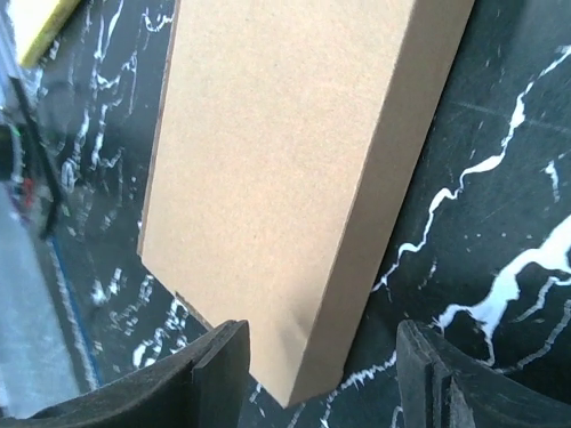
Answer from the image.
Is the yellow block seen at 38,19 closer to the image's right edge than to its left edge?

no

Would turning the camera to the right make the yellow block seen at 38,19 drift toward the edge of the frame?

yes

